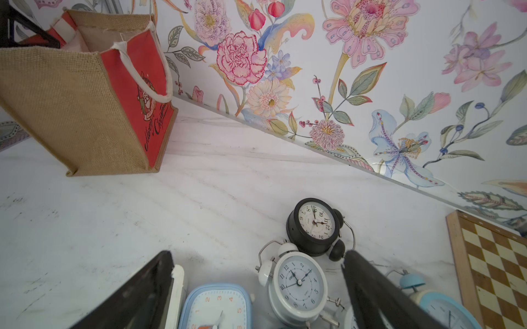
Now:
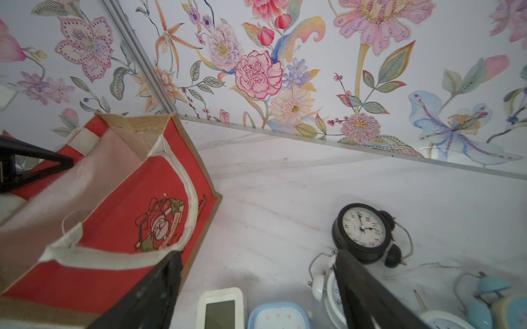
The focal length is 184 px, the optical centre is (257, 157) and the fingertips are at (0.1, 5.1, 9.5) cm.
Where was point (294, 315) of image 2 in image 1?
[236, 297]
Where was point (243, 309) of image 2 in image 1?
[182, 288]
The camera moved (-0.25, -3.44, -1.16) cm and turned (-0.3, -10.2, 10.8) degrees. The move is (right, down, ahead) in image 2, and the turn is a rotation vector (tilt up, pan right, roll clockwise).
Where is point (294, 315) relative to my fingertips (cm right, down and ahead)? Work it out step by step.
In image 1: (236, 297)
Lens distortion: small, but non-square pixels can throw off triangulation
Estimated depth ≈ 26.2 cm
Right of the camera ≈ 5.3 cm
Down from the camera ≈ 20.9 cm
From the fingertips = (right, down, depth) - fingertips = (5.3, 20.9, 26.2) - (0.1, 5.1, 9.5) = (5.2, 15.8, 16.7) cm
Would the fingertips close on that exact spot? no
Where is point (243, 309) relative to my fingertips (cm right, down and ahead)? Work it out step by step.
In image 1: (182, 288)
Lens distortion: small, but non-square pixels can throw off triangulation
Estimated depth ≈ 26.8 cm
Right of the camera ≈ -2.1 cm
Down from the camera ≈ 20.7 cm
From the fingertips = (right, down, depth) - fingertips = (-2.1, 20.7, 26.8) - (0.1, 5.1, 9.5) = (-2.2, 15.6, 17.3) cm
Would the fingertips close on that exact spot? no
